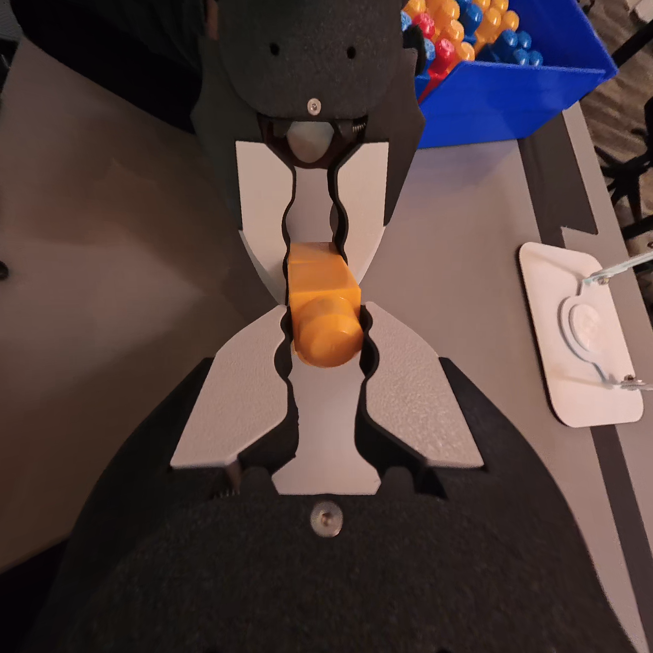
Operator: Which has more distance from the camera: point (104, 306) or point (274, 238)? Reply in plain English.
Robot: Point (104, 306) is further away.
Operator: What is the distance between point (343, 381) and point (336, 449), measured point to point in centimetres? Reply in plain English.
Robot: The distance is about 5.3 centimetres.
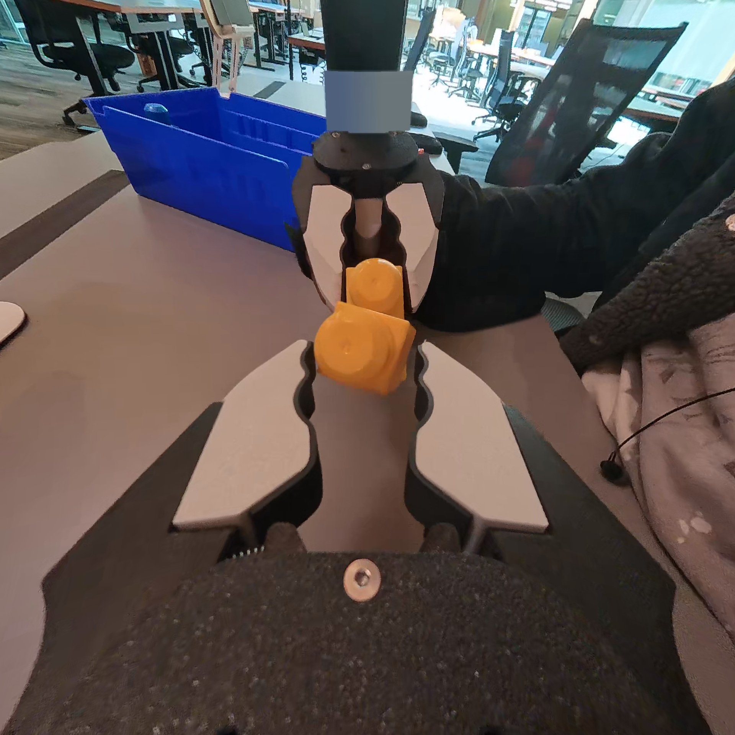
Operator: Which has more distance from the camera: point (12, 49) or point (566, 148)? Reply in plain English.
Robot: Point (12, 49) is further away.
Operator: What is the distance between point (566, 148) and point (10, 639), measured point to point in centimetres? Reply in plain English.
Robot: The distance is about 127.5 centimetres.
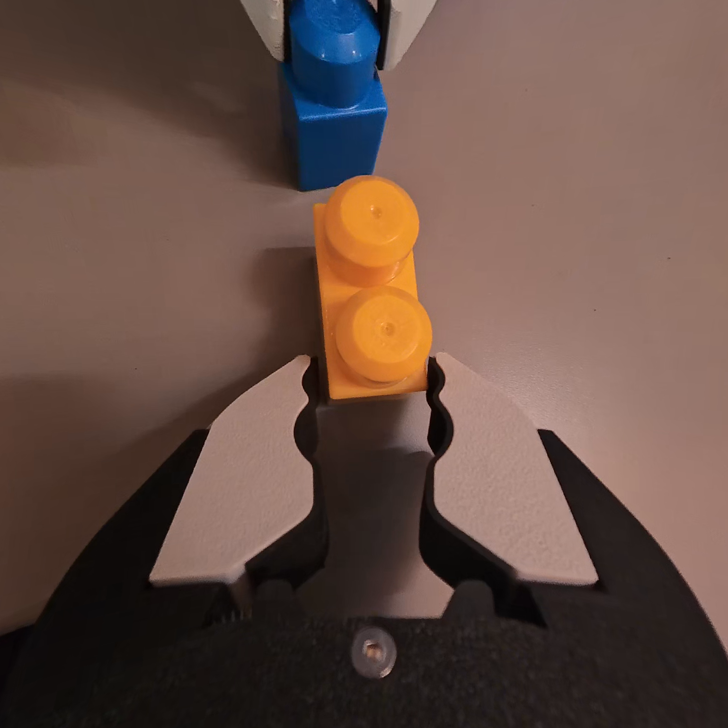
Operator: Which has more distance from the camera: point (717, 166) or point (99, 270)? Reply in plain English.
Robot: Point (717, 166) is further away.
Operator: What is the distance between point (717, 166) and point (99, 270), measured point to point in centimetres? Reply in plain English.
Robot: The distance is about 29.0 centimetres.
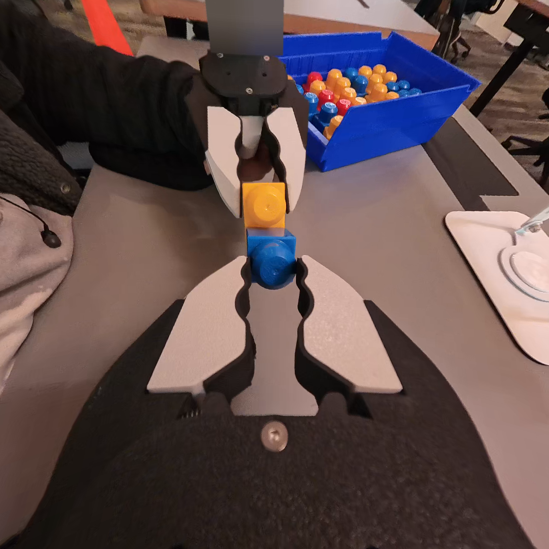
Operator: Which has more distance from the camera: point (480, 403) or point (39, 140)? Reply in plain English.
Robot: Point (39, 140) is further away.
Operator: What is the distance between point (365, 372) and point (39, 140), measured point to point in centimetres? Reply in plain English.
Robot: The distance is about 39.9 centimetres.
